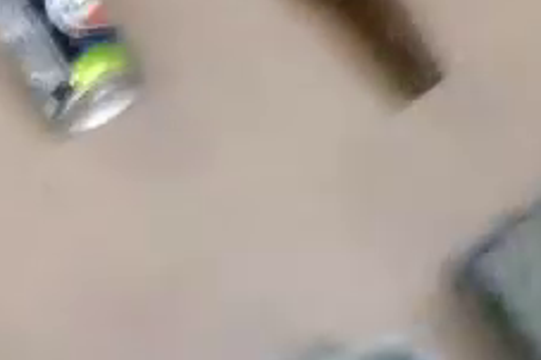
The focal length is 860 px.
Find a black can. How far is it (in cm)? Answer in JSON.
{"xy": [58, 32], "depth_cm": 43.5}
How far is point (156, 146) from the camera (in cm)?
47.2
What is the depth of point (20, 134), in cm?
46.5
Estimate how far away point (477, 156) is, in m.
0.49
